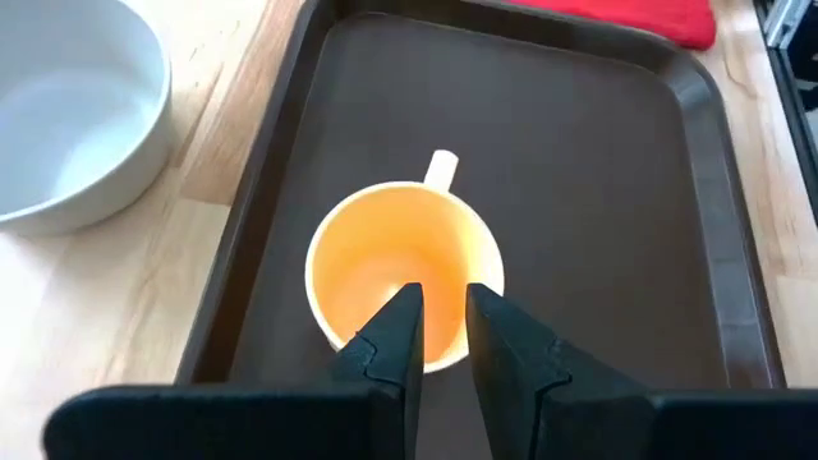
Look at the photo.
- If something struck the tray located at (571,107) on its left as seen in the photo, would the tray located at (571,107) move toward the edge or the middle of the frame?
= the edge
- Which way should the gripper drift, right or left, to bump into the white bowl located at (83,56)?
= left
